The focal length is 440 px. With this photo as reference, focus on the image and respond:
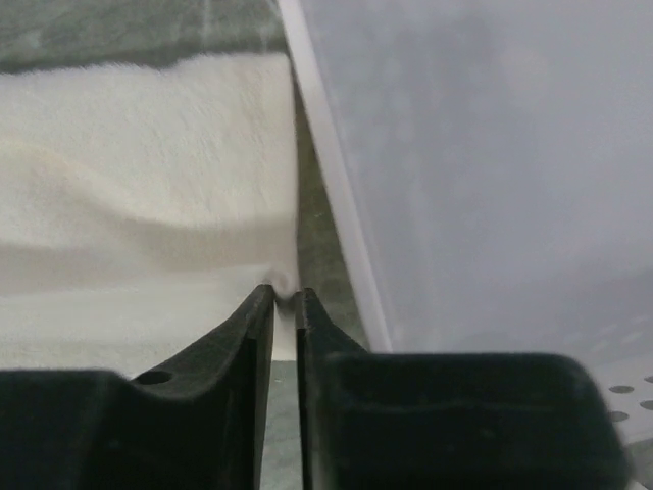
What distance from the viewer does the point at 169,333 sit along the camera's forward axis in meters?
0.191

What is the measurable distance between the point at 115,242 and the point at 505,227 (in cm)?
17.1

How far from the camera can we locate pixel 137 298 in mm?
190

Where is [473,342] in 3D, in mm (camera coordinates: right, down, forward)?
(64, 43, 198)

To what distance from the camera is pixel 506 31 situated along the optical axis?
0.669 feet

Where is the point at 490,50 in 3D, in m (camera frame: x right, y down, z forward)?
(0.074, -0.088, 0.203)

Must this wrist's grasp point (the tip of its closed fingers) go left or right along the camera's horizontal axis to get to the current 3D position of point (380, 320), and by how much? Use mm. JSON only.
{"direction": "right", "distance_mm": 37}

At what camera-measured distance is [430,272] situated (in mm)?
198

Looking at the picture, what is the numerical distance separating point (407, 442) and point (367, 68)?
194 millimetres

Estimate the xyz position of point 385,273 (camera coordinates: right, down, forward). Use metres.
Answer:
(0.025, 0.012, 0.197)

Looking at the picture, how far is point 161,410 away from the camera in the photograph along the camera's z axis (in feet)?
0.135

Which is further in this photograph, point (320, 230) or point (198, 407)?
point (320, 230)

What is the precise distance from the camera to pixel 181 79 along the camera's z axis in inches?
7.69

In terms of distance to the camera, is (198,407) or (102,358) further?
(102,358)

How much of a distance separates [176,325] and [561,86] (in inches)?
7.99

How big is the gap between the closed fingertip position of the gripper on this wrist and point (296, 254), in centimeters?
4.9

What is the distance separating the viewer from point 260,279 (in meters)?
0.194

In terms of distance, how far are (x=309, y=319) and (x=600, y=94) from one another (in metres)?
0.181

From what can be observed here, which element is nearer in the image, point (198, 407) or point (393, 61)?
point (198, 407)

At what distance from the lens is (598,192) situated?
203 millimetres

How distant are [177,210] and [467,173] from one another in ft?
0.424

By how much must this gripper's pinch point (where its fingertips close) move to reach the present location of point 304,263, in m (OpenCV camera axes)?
(0.004, -0.010, 0.047)

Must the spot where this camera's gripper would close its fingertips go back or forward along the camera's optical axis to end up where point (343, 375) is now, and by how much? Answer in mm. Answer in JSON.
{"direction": "back", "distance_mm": 114}

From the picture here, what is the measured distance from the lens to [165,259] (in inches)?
7.47

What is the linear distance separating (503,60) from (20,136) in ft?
0.716
